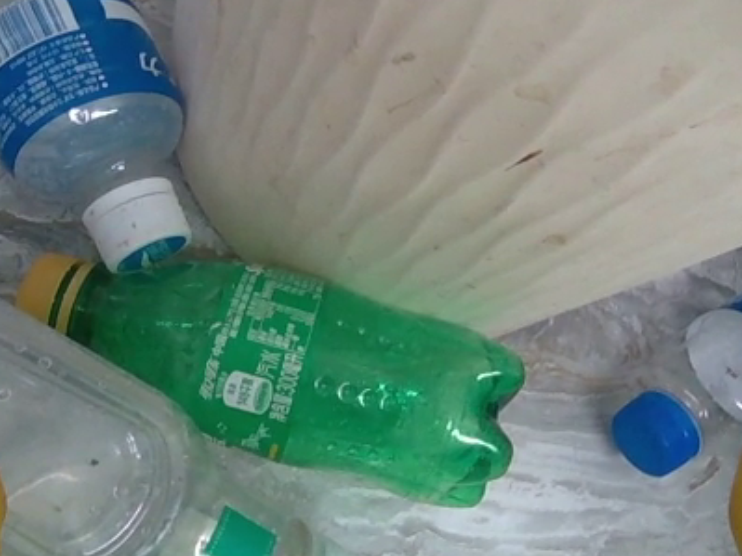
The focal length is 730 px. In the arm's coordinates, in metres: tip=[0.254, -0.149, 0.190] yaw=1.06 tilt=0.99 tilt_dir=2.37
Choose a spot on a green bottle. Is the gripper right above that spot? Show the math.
Green bottle: pixel (326, 383)
Going straight down, the gripper lands at: (189, 551)
Error right in the image ≈ 0.032 m
Error up in the image ≈ 0.045 m
Image right, in the arm's axes = (cos(yaw), sin(yaw)) = (cos(1.06), sin(1.06)) = (0.489, 0.872)
Image up, in the arm's axes = (-sin(yaw), cos(yaw)) = (-0.872, 0.489)
Move = error right × image right + error up × image up = 0.032 × (0.489, 0.872) + 0.045 × (-0.872, 0.489) = (-0.024, 0.050) m
Target = tip + move = (0.254, -0.149) + (-0.024, 0.050) = (0.230, -0.099) m
Distance to move = √((-0.024)² + 0.050²) = 0.055 m
Lined up (within 0.02 m)? 0.055 ≥ 0.02, so no
